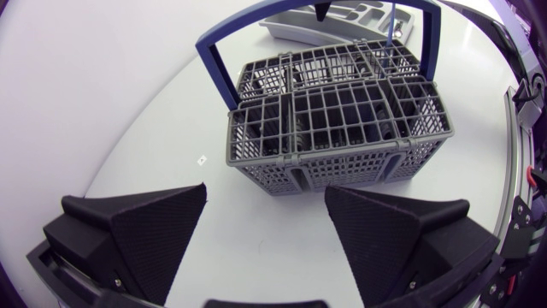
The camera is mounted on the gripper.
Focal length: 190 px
Compute the depth of the spot at (196, 14) in camera coordinates. Answer in a sentence.
=> The depth is 52.2 centimeters.
how far away is the spot at (385, 60) from the camera in this shot
Tell me briefly.
=> Roughly 17.3 centimeters.
distance from camera to the spot at (285, 223)? Tell me briefly.
=> Around 24.2 centimeters.
Where along the depth axis is the spot at (350, 150), counting from the camera? Answer in a sentence.
=> It's 14.4 centimeters away.
What's the straight distance from the spot at (385, 60) over to the spot at (350, 150)? Tell me briefly.
=> Around 12.1 centimeters, point to point.
The spot at (387, 127) is further than the spot at (197, 198) by how much? Tell me briefly.
=> Around 5.1 centimeters, I think.
Please verify whether the lens is less than 10 centimeters from the spot at (413, 48). (Y/N)
=> N
